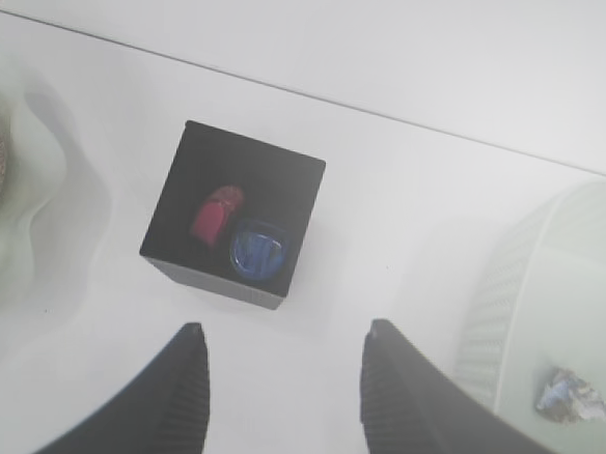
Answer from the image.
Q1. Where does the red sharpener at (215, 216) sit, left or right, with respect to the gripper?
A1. left

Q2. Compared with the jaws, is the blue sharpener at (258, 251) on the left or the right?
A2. left

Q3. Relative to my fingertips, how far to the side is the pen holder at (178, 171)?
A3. 1.9 inches to the left

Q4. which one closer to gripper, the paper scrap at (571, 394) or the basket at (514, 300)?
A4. the basket

